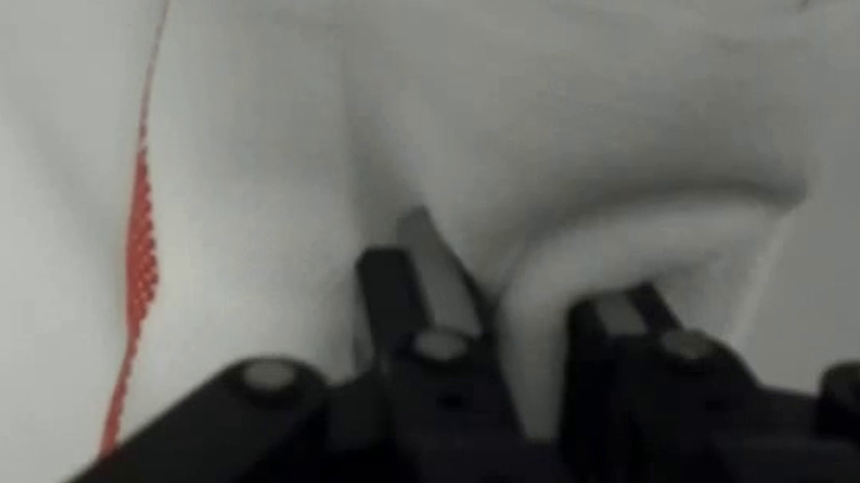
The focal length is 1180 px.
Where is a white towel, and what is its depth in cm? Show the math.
Location: (520, 23)
Edge pixels: (151, 81), (820, 155)
Size in pixels = sqrt((820 - 151)^2 + (155 - 81)^2) = 673 px
Real size: about 9.2 cm
Distance from the camera = focal length * real size / size in pixels = 1180 * 9.2 / 673 = 16.1 cm
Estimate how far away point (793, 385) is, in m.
0.179
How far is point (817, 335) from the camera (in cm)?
17.7
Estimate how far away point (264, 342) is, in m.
0.164
